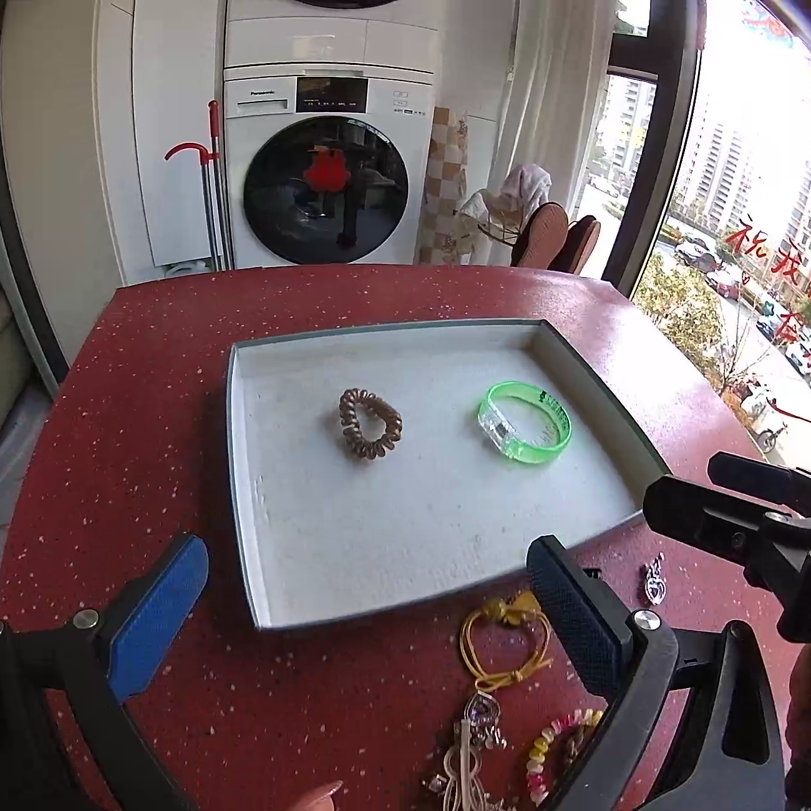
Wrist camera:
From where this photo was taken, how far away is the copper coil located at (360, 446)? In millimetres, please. Maybe 250 mm.
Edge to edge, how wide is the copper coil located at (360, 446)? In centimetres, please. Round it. Around 5 cm across.
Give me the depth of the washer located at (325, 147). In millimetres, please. Its depth is about 873 mm.
